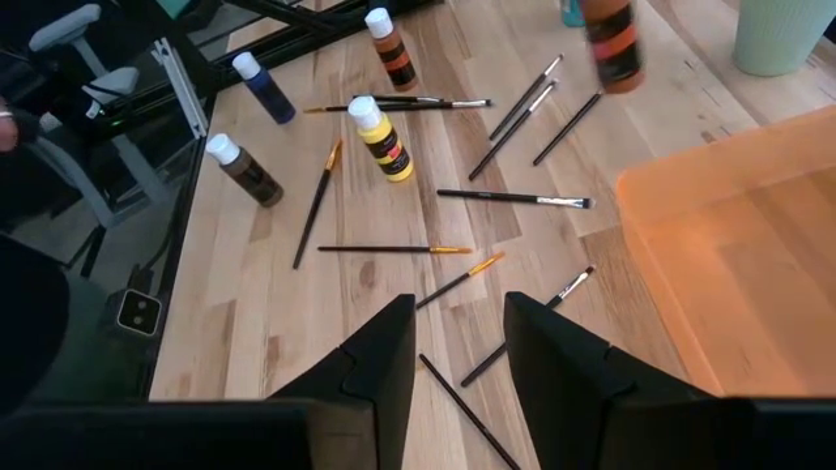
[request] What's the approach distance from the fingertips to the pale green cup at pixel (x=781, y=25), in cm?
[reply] About 28.8cm, forward only.
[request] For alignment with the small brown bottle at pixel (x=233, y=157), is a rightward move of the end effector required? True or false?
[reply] false
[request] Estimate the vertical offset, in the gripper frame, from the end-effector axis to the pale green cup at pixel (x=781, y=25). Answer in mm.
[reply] Shift 95mm up.
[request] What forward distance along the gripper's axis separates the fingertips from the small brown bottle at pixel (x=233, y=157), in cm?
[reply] Close to 35.4cm.
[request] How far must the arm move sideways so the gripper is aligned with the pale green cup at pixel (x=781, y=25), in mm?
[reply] Around 278mm right.
